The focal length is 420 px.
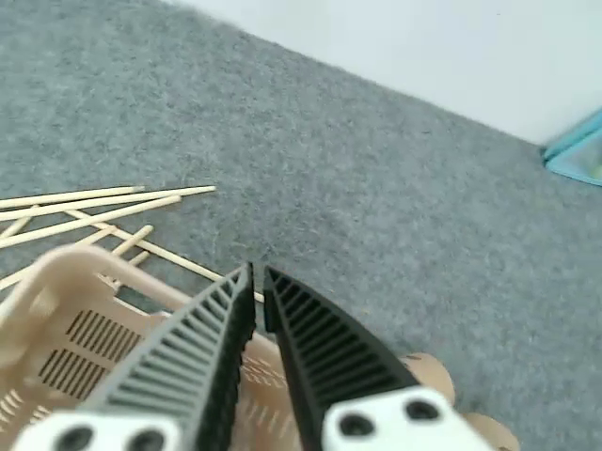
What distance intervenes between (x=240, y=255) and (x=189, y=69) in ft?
0.56

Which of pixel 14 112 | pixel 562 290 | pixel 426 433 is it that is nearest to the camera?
pixel 426 433

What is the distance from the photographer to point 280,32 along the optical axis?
443 millimetres

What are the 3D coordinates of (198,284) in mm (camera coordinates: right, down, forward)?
(-77, 42, 319)

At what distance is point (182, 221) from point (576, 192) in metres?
0.44

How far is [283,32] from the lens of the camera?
443mm

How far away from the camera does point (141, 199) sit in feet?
1.07

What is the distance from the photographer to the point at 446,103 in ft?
1.67

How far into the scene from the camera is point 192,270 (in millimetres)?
319

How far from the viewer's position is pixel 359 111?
0.42m

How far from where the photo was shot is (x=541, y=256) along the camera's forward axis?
0.44 m

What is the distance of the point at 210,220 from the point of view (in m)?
0.33

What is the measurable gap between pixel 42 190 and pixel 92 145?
4.8 cm

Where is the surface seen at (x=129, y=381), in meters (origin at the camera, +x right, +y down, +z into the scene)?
(-0.035, 0.031, 0.086)

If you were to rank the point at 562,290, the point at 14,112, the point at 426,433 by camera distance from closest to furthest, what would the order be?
the point at 426,433 → the point at 14,112 → the point at 562,290

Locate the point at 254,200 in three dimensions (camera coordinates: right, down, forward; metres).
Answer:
(-0.038, -0.023, 0.354)

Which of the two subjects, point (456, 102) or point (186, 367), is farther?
point (456, 102)

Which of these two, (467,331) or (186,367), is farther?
(467,331)

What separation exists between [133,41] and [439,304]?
349 millimetres

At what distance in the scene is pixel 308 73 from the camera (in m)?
0.41

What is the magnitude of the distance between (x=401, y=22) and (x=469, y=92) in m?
0.13

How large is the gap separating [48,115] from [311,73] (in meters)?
0.23

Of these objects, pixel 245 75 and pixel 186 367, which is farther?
pixel 245 75
